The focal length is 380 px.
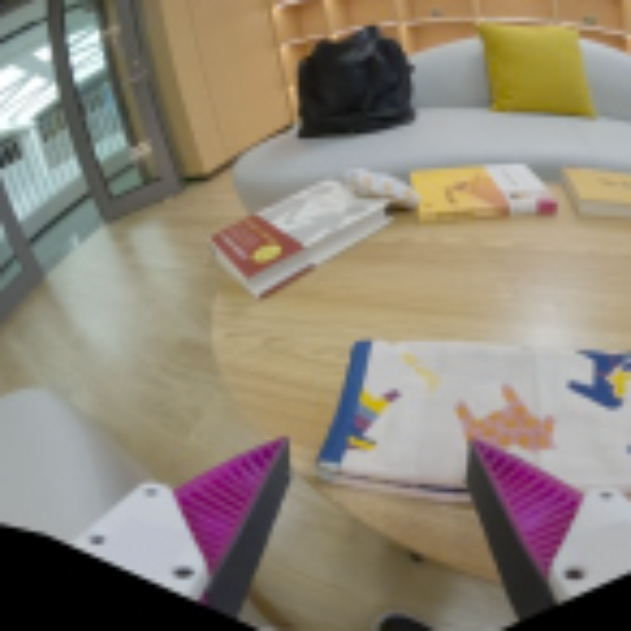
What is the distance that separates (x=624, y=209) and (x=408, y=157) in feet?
1.83

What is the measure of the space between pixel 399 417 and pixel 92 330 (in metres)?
1.56

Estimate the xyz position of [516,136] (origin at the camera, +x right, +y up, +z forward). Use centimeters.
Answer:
(53.1, 49.4, 84.1)

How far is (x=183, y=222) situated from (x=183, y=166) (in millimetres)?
676

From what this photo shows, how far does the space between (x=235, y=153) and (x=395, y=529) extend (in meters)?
2.73

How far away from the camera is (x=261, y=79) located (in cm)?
248.5

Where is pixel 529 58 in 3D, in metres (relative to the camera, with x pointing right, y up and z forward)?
(0.702, 0.905, 0.927)

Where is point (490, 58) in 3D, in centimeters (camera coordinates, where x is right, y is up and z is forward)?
(58.2, 92.3, 100.7)

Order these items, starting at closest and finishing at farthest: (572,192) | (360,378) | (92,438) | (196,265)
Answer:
(360,378) → (572,192) → (92,438) → (196,265)

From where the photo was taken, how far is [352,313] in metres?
0.39

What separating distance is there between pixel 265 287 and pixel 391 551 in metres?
0.55

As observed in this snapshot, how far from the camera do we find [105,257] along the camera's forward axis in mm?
2001

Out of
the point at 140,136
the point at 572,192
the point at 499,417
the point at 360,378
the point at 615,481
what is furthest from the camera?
the point at 140,136

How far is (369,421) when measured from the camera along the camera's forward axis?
11.02 inches

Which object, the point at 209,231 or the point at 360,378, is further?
the point at 209,231

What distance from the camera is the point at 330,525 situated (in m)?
0.69

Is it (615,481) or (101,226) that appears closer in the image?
(615,481)

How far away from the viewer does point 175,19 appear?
1.67 meters

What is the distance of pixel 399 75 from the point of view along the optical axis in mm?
971

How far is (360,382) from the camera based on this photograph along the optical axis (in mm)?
307

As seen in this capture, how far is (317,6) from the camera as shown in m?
2.31

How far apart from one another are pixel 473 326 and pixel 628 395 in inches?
6.28
